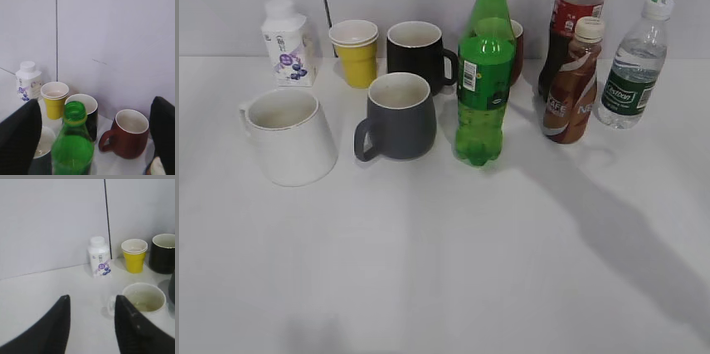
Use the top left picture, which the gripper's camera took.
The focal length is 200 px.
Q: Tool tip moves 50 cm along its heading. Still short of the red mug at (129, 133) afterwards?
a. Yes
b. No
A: b. No
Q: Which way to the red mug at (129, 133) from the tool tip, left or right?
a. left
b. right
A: b. right
